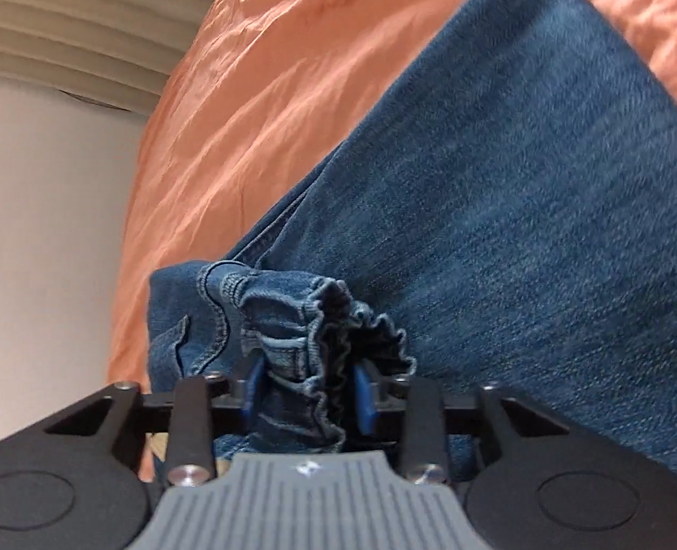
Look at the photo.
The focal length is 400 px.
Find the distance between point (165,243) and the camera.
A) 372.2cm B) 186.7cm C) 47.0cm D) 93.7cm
C
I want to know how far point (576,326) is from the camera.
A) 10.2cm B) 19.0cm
A
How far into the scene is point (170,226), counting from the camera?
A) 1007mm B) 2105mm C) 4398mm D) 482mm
D
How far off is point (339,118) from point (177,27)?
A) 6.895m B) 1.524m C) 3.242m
B
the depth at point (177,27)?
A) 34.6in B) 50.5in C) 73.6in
B
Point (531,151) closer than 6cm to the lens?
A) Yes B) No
B
